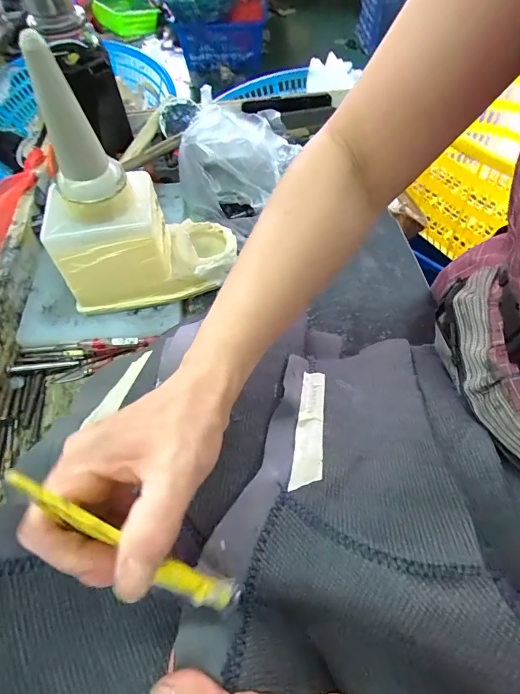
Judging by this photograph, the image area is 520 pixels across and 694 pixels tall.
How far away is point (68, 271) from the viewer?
1.457ft

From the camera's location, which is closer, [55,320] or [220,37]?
[55,320]

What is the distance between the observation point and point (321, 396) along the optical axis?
339mm

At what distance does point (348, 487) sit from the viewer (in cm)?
25.2

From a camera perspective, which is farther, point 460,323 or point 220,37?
point 220,37

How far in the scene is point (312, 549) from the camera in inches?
8.70

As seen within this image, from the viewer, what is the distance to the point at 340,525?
0.735 feet

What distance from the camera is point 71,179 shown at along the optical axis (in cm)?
39.0

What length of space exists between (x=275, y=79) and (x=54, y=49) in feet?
2.116

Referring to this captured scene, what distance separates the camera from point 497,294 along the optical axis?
1.088ft

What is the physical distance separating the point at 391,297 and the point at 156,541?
1.446ft

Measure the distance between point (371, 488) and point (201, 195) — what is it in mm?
479

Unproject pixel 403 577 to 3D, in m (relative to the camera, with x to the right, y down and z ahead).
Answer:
(0.071, 0.115, 0.194)

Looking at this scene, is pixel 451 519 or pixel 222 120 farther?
pixel 222 120

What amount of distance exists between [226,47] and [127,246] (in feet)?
8.446

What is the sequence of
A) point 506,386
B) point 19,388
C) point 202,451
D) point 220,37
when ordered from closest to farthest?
point 202,451
point 506,386
point 19,388
point 220,37

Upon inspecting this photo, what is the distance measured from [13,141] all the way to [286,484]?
1315 millimetres

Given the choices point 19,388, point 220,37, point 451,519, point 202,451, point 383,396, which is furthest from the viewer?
point 220,37

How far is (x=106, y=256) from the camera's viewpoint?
43.6 cm

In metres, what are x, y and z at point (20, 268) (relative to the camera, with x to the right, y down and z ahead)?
(-0.320, -0.105, 0.526)

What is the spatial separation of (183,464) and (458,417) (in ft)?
0.831

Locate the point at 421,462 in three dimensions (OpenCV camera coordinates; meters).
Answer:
(0.109, 0.078, 0.265)

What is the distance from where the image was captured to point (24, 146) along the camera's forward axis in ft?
3.423
